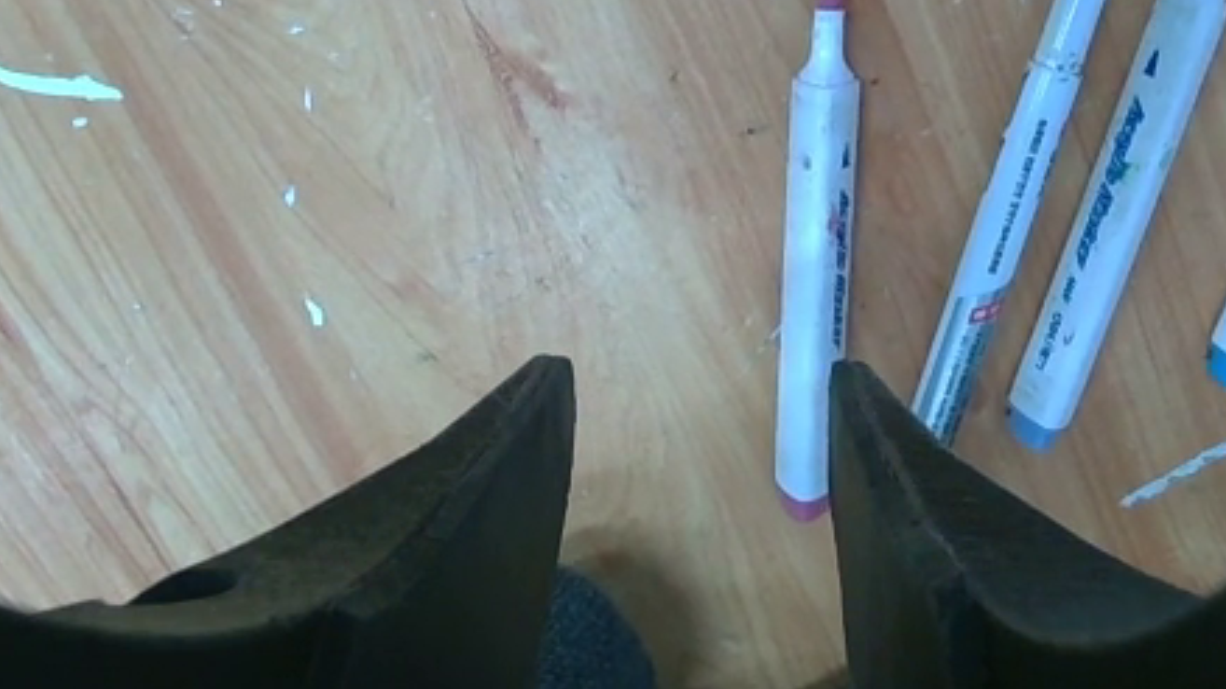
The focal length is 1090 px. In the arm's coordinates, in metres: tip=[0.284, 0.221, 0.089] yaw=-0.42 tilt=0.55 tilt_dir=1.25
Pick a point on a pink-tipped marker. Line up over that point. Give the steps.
Pink-tipped marker: pixel (824, 91)
Going straight down, the gripper lands at: (734, 226)
Error right in the picture ≈ 0.017 m
Error up in the picture ≈ 0.031 m
Picture right, in the arm's axes = (cos(yaw), sin(yaw)) = (cos(-0.42), sin(-0.42)) = (0.913, -0.408)
Picture up, in the arm's axes = (-sin(yaw), cos(yaw)) = (0.408, 0.913)
Move = error right × picture right + error up × picture up = 0.017 × (0.913, -0.408) + 0.031 × (0.408, 0.913) = (0.028, 0.021) m
Target = tip + move = (0.284, 0.221) + (0.028, 0.021) = (0.312, 0.242) m
Distance to move = √(0.028² + 0.021²) = 0.035 m
Already lined up (within 0.02 m)? 0.035 ≥ 0.02, so no
